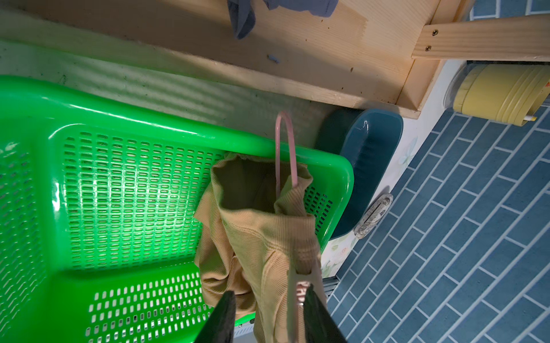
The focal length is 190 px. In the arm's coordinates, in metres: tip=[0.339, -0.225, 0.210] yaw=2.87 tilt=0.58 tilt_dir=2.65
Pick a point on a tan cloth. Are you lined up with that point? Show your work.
Tan cloth: pixel (258, 230)
Spot straight below the gripper: (182, 150)
Error right in the image ≈ 0.025 m
Error up in the image ≈ -0.021 m
Image right, in the arm's axes = (cos(yaw), sin(yaw)) = (cos(2.87), sin(2.87)) = (-0.963, 0.268)
Image up, in the arm's axes = (-sin(yaw), cos(yaw)) = (-0.268, -0.963)
Move = error right × image right + error up × image up = 0.025 × (-0.963, 0.268) + (-0.021) × (-0.268, -0.963) = (-0.018, 0.027) m
New position = tip + move = (0.339, -0.225) + (-0.018, 0.027) = (0.321, -0.198) m
Length of the move = √((-0.018)² + 0.027²) = 0.032 m
Lined up (within 0.02 m)? 0.032 ≥ 0.02, so no
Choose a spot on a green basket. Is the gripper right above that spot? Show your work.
Green basket: pixel (106, 166)
Spot straight below the gripper: (182, 150)
Error right in the image ≈ -0.073 m
Error up in the image ≈ 0.002 m
Image right, in the arm's axes = (cos(yaw), sin(yaw)) = (cos(2.87), sin(2.87)) = (-0.963, 0.268)
Image up, in the arm's axes = (-sin(yaw), cos(yaw)) = (-0.268, -0.963)
Move = error right × image right + error up × image up = -0.073 × (-0.963, 0.268) + 0.002 × (-0.268, -0.963) = (0.070, -0.021) m
New position = tip + move = (0.339, -0.225) + (0.070, -0.021) = (0.409, -0.246) m
Length of the move = √(0.070² + (-0.021)²) = 0.073 m
Lined up (within 0.02 m)? 0.073 ≥ 0.02, so no
